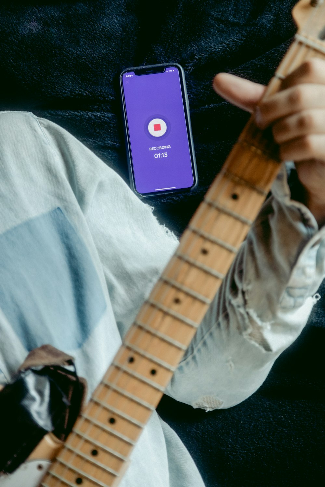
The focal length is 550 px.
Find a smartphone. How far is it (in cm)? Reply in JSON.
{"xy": [158, 130], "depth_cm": 63.8}
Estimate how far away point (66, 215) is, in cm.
50.7
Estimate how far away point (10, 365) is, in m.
0.468
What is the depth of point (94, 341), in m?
0.492
